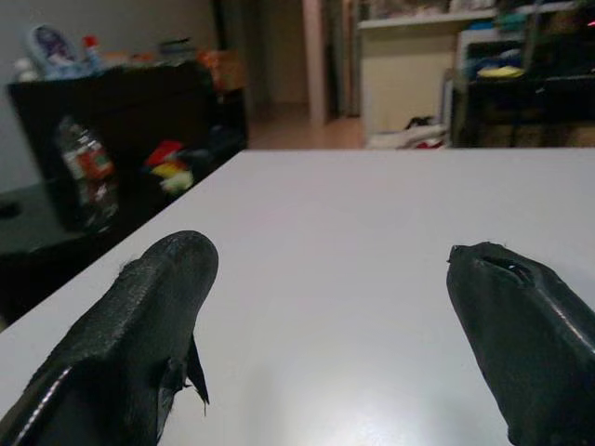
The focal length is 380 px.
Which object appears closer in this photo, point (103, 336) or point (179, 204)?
point (103, 336)

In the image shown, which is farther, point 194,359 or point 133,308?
point 194,359

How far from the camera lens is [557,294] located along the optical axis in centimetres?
6.9

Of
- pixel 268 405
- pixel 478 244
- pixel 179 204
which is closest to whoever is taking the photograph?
pixel 478 244

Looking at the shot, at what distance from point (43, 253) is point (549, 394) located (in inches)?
43.18

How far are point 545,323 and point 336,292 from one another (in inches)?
10.59

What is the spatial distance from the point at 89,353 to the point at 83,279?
372mm

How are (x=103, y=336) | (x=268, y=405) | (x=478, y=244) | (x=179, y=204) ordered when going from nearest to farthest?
(x=103, y=336), (x=478, y=244), (x=268, y=405), (x=179, y=204)

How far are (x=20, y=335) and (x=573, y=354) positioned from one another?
1.221 ft

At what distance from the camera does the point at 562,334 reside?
0.208 ft

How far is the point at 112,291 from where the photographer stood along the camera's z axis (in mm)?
70

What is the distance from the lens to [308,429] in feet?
0.715

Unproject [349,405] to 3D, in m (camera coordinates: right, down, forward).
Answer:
(0.030, 0.112, 0.231)

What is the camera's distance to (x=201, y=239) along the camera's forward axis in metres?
0.096

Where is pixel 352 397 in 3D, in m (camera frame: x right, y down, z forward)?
(0.033, 0.109, 0.236)

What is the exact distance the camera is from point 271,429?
218 mm

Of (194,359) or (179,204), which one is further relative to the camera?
(179,204)

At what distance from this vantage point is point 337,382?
0.811ft

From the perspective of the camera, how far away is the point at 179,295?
0.260 feet

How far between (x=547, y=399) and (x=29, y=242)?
45.36 inches

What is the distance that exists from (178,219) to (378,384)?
35.1cm

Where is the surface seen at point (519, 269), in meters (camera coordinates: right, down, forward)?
(0.045, 0.009, 0.076)

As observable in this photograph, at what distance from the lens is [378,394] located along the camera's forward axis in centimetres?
23.7
